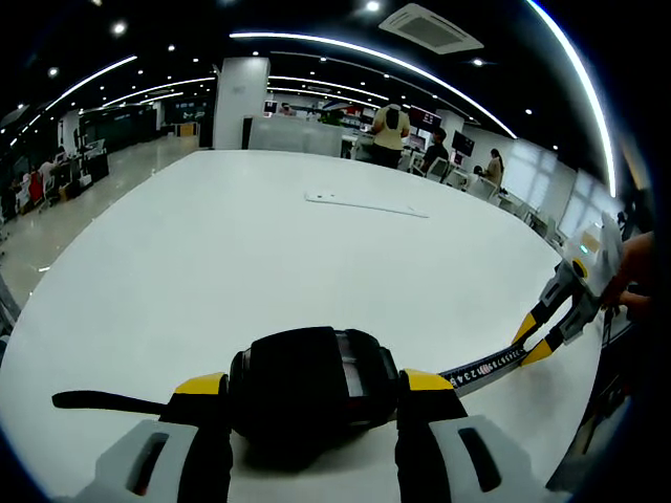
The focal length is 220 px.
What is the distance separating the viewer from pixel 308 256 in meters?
0.276

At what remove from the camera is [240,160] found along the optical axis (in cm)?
63.9

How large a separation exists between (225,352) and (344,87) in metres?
7.091

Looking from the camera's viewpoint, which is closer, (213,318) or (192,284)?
(213,318)

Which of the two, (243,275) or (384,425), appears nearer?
(384,425)

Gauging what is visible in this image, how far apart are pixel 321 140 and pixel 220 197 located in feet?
2.763

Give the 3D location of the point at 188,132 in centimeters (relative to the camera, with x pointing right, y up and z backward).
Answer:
(-349.5, 343.1, -416.7)

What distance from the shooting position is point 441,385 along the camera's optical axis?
0.256 feet

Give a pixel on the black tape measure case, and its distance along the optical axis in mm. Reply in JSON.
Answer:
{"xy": [305, 393], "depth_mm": 68}

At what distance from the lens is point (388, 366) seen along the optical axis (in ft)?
0.293

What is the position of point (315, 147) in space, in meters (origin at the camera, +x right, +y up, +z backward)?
(-0.047, 0.609, -1.027)

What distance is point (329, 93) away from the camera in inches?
200.00

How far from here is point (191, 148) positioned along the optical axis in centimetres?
376.4

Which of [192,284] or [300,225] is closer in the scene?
[192,284]

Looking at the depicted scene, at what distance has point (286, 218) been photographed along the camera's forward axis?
0.348 meters

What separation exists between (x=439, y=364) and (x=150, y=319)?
0.898 feet

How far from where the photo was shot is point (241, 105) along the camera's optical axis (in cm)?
408.5

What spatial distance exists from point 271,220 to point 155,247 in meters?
0.179
